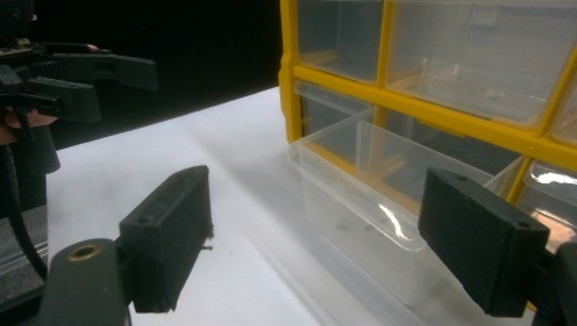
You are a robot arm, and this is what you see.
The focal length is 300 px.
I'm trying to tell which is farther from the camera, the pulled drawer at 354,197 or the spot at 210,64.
The spot at 210,64 is further.

